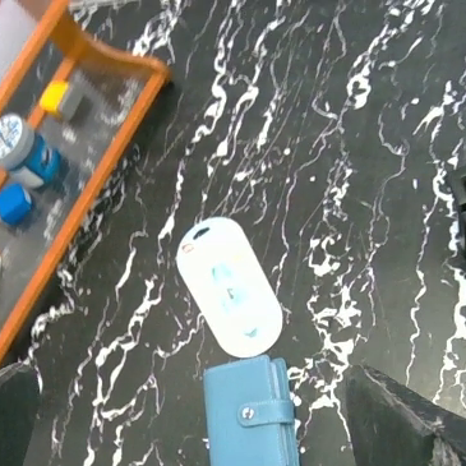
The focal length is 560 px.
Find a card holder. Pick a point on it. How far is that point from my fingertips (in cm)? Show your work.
Where the fingertips would meet: at (187, 378), depth ≈ 14.9 cm
Card holder: at (248, 386), depth ≈ 50.3 cm
Forward = object depth - fingertip depth = 50.3 - 14.9 = 35.4 cm
Right of the fingertips ≈ 3.6 cm
Down from the fingertips ≈ 4.9 cm
Straight-line distance = sqrt(forward^2 + right^2 + down^2) = sqrt(35.4^2 + 3.6^2 + 4.9^2) = 35.9 cm
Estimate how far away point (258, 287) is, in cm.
55.0
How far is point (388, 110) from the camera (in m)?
0.559
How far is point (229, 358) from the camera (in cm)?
54.1
